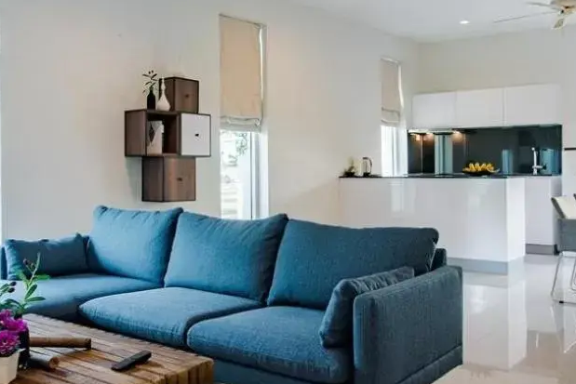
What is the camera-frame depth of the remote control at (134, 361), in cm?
221.3
